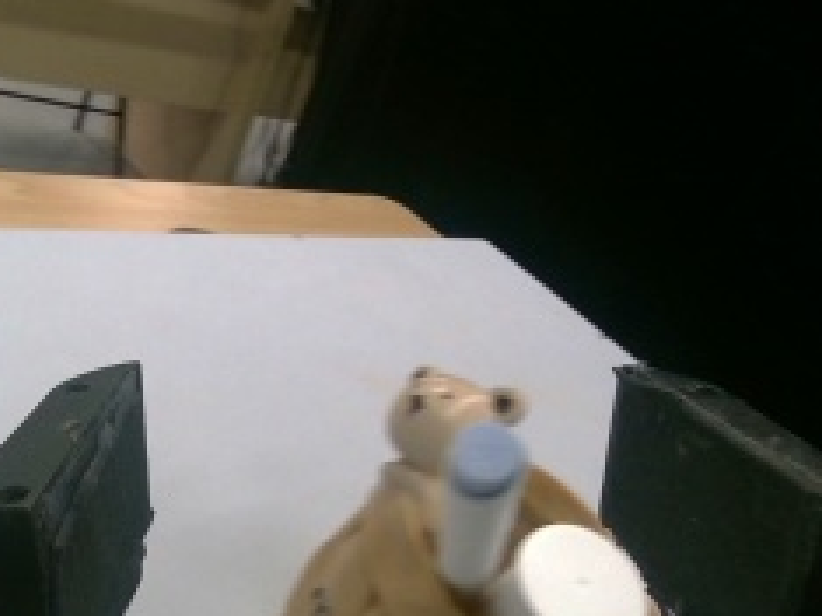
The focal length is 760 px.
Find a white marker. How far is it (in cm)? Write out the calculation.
Location: (487, 456)
Edges: (441, 502), (517, 514)
Apparent size = sqrt((517 - 441)^2 + (514 - 502)^2) = 77 px
Real size: about 1.2 cm
Distance = focal length * real size / apparent size = 760 * 1.2 / 77 = 11.8 cm
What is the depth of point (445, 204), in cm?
130.3
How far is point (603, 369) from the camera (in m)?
0.492
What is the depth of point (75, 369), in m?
0.297
